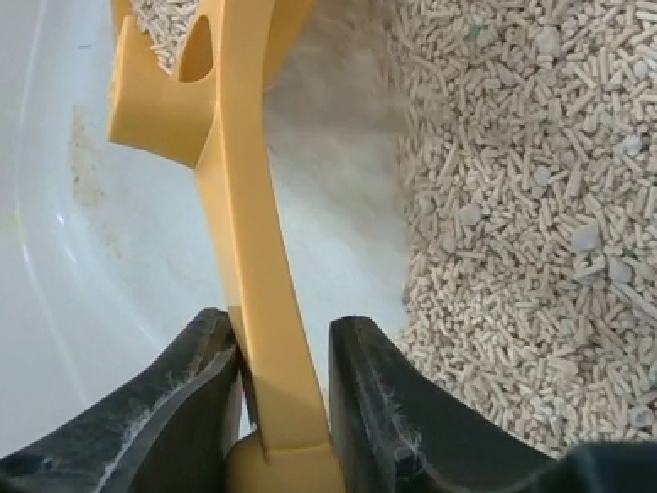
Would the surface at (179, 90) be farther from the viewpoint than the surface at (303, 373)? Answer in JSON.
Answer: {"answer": true}
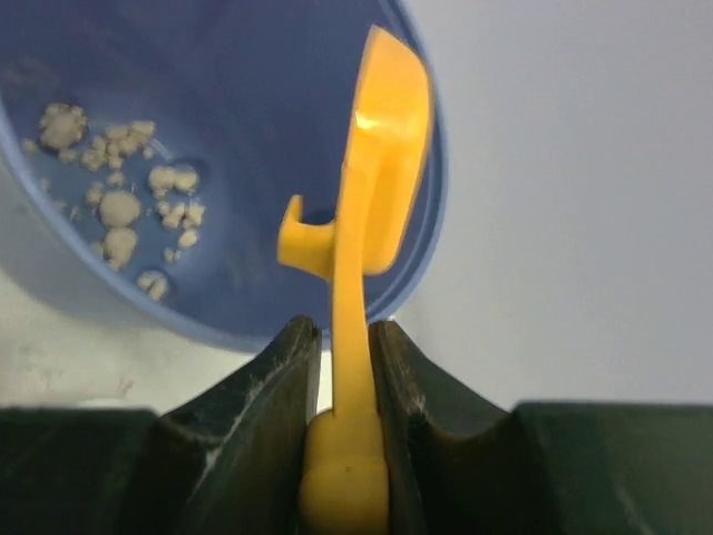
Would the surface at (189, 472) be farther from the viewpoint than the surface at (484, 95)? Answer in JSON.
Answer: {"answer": false}
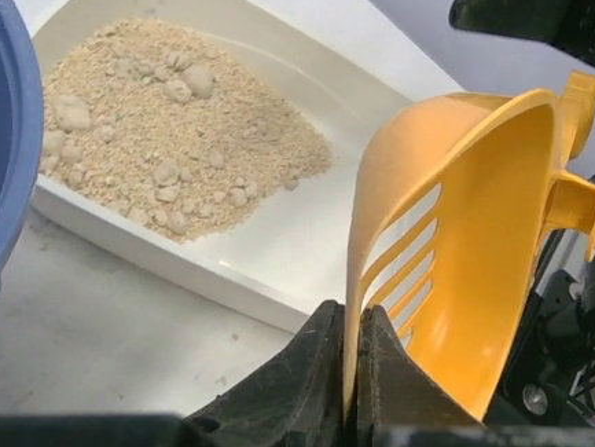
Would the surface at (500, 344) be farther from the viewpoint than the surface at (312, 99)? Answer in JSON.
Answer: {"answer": false}
